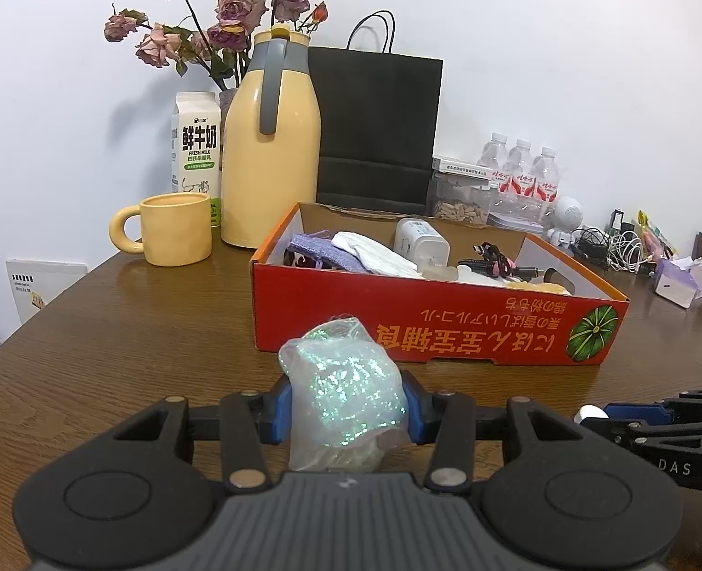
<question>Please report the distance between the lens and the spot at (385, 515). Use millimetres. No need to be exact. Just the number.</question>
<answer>48</answer>
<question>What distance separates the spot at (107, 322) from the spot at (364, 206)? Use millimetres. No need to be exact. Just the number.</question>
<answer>440</answer>
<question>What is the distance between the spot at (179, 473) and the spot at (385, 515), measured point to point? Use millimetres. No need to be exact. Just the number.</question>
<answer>40</answer>
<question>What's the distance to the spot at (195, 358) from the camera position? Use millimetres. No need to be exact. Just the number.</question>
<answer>231</answer>
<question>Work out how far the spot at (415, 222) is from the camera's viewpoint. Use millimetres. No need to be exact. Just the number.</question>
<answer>400</answer>
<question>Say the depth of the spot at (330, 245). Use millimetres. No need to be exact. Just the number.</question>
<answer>286</answer>
